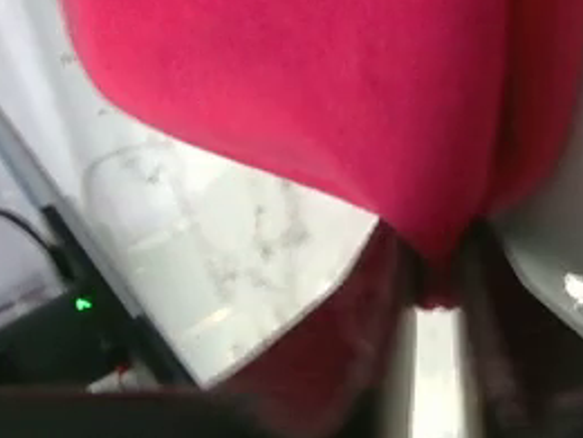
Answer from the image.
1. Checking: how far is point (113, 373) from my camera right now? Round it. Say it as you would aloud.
Sixty centimetres.
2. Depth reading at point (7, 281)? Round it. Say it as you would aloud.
Ninety-seven centimetres.
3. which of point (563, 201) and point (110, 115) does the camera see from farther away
Point (110, 115).
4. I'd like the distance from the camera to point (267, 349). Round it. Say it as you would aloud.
Nine centimetres.
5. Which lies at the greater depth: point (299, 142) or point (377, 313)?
Point (299, 142).
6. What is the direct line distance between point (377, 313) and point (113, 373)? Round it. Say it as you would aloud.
Fifty-two centimetres.
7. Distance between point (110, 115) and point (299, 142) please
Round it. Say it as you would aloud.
Twenty-four centimetres.
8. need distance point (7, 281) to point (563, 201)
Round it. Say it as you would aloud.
Ninety centimetres.
